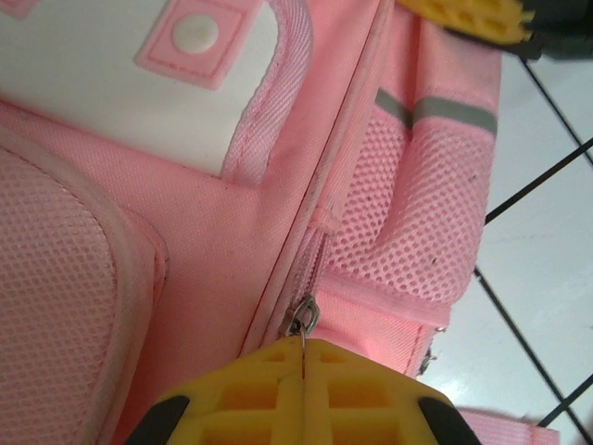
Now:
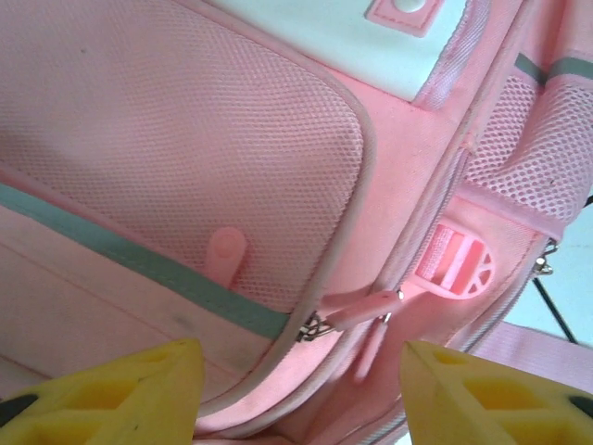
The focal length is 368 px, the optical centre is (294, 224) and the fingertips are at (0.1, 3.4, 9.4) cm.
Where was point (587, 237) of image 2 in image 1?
[531, 224]
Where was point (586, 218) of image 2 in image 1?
[514, 213]
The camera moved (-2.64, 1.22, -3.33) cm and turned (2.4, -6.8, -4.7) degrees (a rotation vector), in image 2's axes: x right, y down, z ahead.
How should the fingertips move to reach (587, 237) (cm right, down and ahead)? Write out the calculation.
Same point in image 1: (531, 224)
Lens distortion: small
With the camera's turn undone = (531, 224) rotated by (-2.4, 6.8, 4.7) degrees = (597, 263)
Shift in y = 263 - 237 = 26 px
Pixels from centre = 263 - 224 = 39 px
Depth = (focal length * move down - pixels from centre * move ahead) / shift = (368 * 1.22 - 39 * (-3.33)) / 26 = (448.96 - (-129.87)) / 26 = 578.83 / 26 = 22.3 cm
Right of the camera ~ 18.0 cm
Down from the camera ~ 0.8 cm
Offset = (right, down, depth) - fingertips = (18.0, 0.8, 22.3) - (0.1, 3.4, 9.4) = (17.9, -2.6, 12.9) cm
Would closing now pinch that exact spot? no
